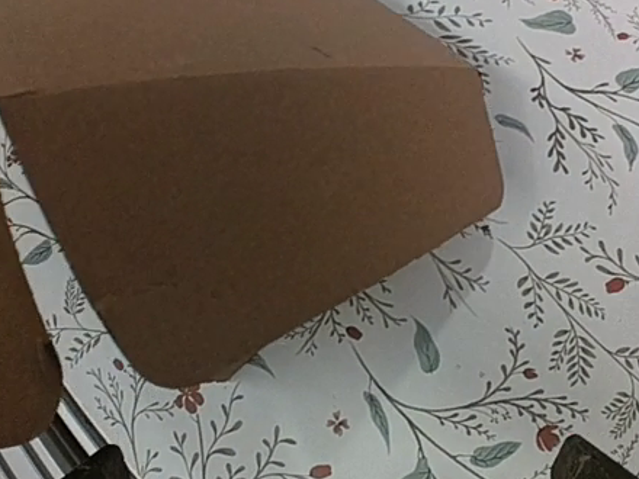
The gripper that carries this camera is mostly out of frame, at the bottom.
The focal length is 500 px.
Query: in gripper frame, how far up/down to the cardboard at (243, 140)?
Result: Up: 0.059 meters
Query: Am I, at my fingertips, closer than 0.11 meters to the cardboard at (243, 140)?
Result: Yes
